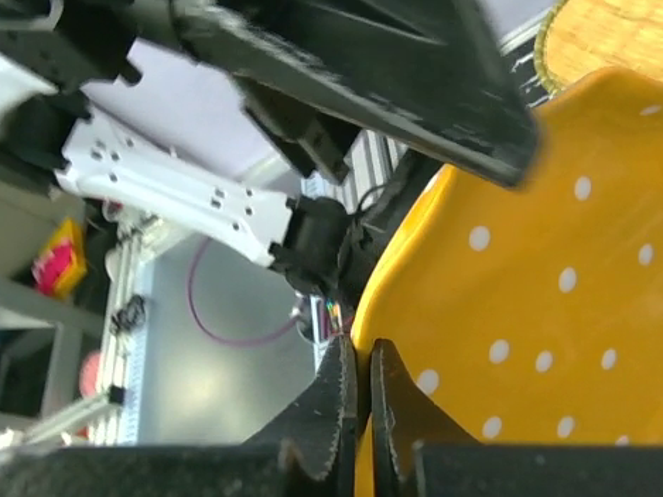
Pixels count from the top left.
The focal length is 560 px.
Input: Give me the depth of point (464, 151).
Output: 118 mm
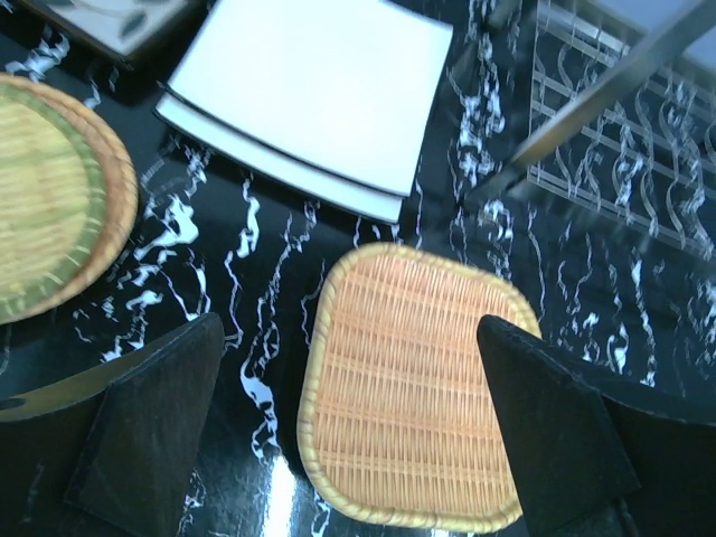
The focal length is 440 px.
Input: Give me the depth of point (52, 222).
Output: 285 mm
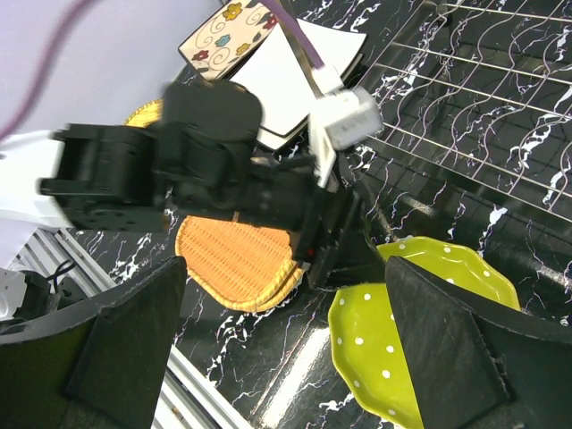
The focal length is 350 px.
Input: Give me the depth of point (541, 336).
Output: 62 mm
